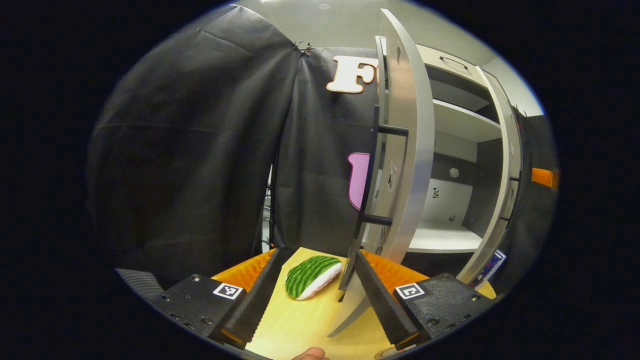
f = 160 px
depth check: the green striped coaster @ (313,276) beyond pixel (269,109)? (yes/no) No
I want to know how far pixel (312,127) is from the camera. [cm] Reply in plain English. Pixel (312,127) lies at roughly 67.9 cm from the camera.
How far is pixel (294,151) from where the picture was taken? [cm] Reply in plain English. Pixel (294,151) has a depth from the camera of 69.2 cm.
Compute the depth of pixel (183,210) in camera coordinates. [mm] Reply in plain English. In this image, the depth of pixel (183,210) is roughly 303 mm.
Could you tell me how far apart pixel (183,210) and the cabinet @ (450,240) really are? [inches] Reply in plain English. Going straight from pixel (183,210) to the cabinet @ (450,240) covers 30.9 in.
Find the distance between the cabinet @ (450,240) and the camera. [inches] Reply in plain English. The camera is separated from the cabinet @ (450,240) by 13.7 in.
